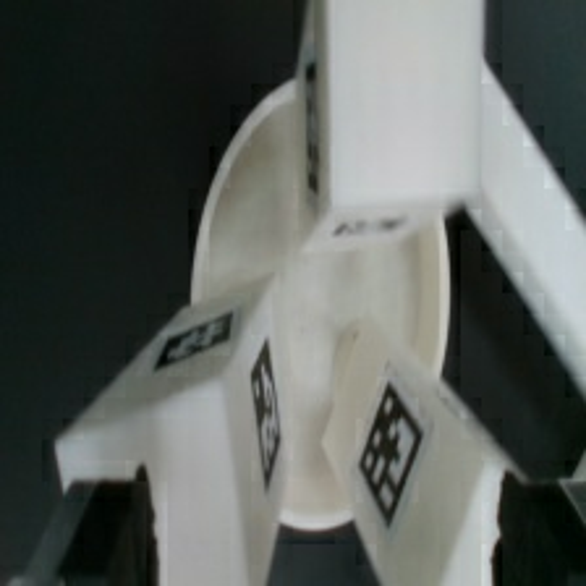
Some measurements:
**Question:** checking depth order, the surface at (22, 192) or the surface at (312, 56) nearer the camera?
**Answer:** the surface at (312, 56)

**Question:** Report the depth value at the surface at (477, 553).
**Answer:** about 4.2 inches

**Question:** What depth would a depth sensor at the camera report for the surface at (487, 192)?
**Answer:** about 6.3 inches

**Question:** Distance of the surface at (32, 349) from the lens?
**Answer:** about 7.0 inches

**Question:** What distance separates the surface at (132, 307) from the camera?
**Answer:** about 7.1 inches

